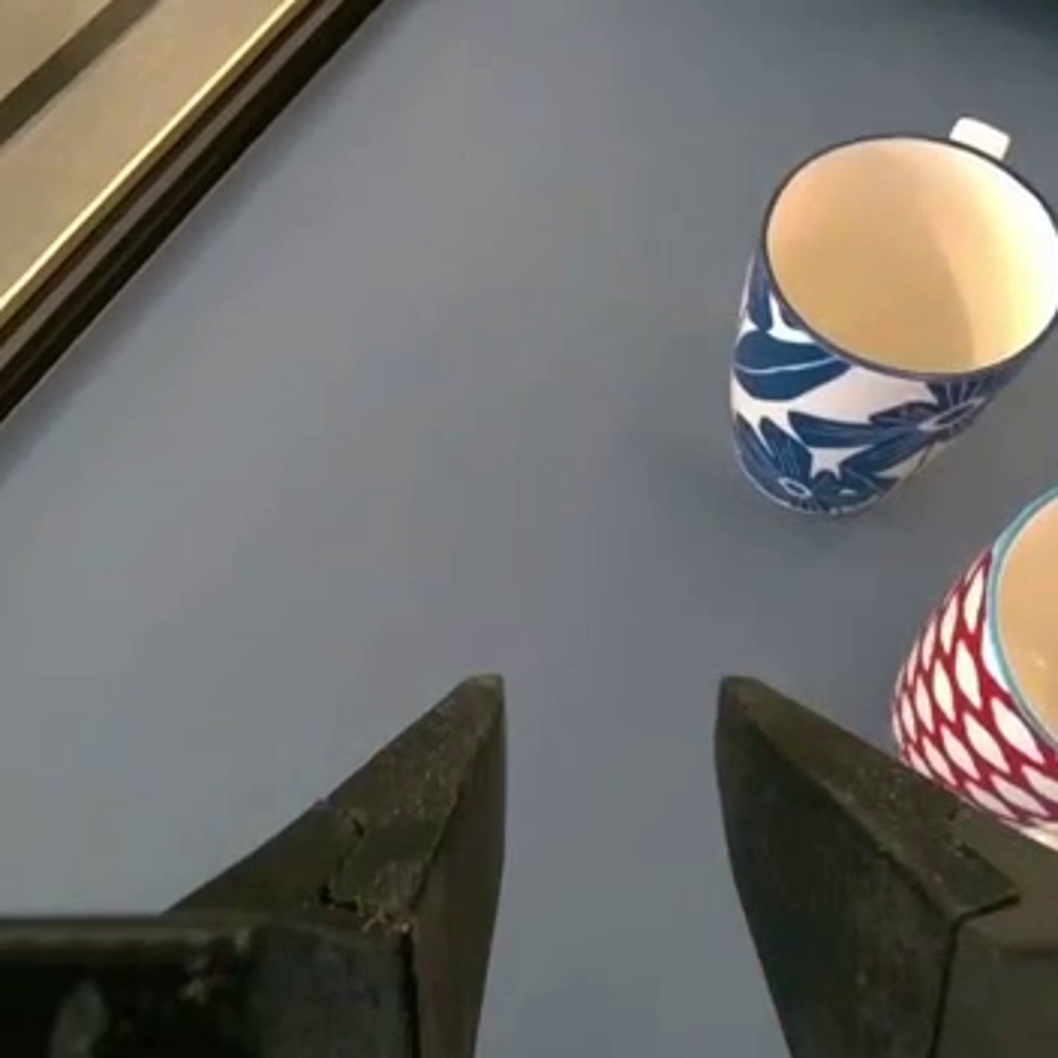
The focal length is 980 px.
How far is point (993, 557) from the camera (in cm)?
23.2
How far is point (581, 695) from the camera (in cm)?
32.8
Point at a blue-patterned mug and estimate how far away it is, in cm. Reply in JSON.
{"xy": [909, 278], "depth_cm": 29.7}
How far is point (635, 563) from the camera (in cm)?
34.4
